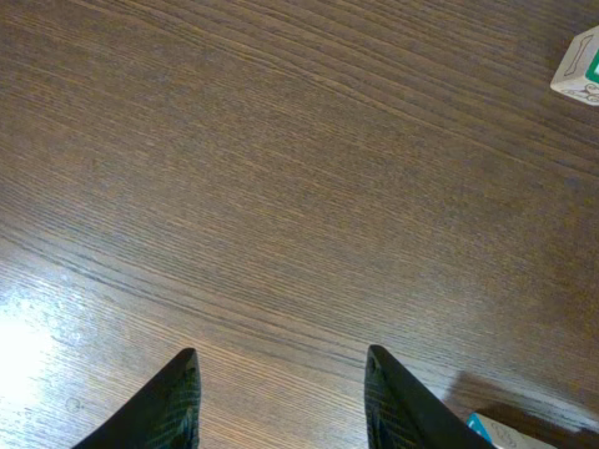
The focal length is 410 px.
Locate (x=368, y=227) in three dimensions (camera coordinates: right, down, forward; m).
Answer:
(0.042, 0.002, 0.249)

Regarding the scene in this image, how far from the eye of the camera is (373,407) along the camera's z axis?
91mm

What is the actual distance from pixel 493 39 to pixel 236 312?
0.222 m

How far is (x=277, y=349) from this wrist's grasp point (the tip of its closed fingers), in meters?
0.178

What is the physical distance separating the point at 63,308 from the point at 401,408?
26.9 cm

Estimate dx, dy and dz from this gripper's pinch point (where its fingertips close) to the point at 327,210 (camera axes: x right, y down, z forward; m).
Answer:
(0.021, -0.043, 0.154)

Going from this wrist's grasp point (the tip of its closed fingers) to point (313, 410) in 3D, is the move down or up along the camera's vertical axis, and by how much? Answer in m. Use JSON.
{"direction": "down", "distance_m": 0.092}

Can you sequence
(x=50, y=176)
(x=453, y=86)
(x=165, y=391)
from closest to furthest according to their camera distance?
(x=165, y=391), (x=453, y=86), (x=50, y=176)

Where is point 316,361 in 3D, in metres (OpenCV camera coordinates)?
(0.011, 0.090, 0.266)

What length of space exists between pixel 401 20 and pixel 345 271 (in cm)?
14.9

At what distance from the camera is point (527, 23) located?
22.5 cm

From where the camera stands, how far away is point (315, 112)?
240 mm

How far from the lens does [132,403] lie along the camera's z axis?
0.218 feet

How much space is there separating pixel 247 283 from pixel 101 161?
0.396 feet

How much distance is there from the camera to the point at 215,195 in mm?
251

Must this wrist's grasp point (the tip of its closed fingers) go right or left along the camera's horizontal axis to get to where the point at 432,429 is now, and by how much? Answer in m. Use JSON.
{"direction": "right", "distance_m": 0.024}

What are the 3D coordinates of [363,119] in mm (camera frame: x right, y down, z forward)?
(37, -62, 239)

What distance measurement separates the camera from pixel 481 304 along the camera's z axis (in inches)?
9.97

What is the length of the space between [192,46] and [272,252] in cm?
13.2

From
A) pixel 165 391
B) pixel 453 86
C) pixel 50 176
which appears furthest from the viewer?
pixel 50 176

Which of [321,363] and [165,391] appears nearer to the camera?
[165,391]

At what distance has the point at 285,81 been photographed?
0.237 meters

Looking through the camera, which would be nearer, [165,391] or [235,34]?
[165,391]

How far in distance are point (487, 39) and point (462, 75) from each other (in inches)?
0.90

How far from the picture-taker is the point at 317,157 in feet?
0.800

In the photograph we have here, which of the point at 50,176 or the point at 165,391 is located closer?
the point at 165,391

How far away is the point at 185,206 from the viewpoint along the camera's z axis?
25.3 centimetres
